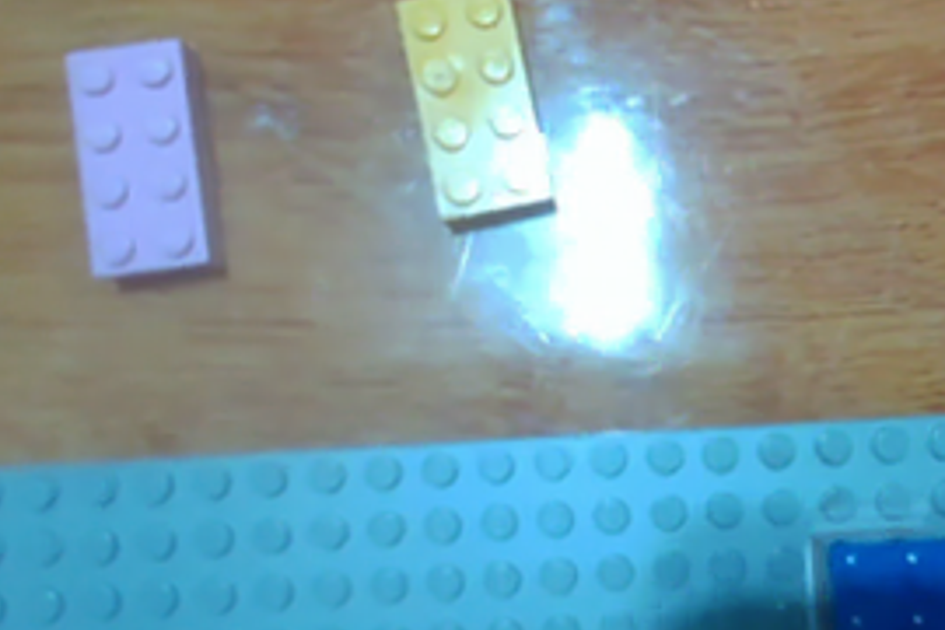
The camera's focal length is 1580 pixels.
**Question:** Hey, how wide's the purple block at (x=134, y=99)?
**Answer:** roughly 17 millimetres

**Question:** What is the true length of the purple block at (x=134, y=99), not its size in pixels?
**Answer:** roughly 32 millimetres

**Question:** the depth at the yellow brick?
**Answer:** roughly 224 millimetres

